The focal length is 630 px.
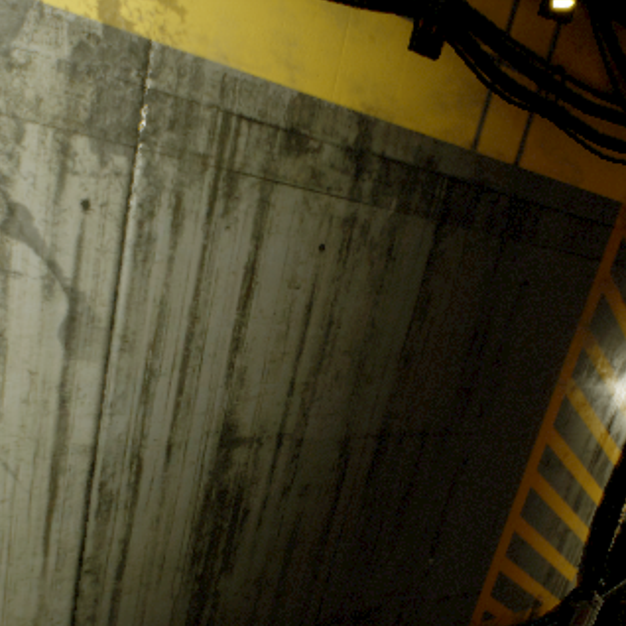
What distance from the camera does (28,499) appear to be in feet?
11.2

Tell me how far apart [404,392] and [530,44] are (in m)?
2.45

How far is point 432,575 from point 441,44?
4.27 m

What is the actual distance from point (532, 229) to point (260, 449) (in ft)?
8.55

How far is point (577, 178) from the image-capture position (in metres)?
4.87

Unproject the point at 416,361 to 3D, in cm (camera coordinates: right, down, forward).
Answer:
(76, 38, 458)

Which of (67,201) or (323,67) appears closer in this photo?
(67,201)

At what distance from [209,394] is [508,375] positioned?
263cm

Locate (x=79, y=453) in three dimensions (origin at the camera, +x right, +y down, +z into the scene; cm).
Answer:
(-129, 80, 349)

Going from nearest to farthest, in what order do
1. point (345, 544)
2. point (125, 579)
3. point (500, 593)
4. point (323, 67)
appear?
point (323, 67) < point (125, 579) < point (345, 544) < point (500, 593)

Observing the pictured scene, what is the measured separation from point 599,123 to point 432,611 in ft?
14.5

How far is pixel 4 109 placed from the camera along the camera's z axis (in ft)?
9.58

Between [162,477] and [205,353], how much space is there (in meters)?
0.82

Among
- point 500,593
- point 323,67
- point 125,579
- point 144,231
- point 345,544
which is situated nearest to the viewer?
point 144,231

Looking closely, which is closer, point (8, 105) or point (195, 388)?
point (8, 105)

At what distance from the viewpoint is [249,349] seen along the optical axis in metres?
3.85

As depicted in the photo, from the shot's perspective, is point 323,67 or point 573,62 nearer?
point 323,67

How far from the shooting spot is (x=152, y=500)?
150 inches

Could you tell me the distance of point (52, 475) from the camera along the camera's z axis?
3.45 metres

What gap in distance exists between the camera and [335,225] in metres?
3.92

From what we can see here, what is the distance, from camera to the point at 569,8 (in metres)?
4.29

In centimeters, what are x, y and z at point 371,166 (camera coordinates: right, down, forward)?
(36, -86, 393)

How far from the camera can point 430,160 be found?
13.6ft
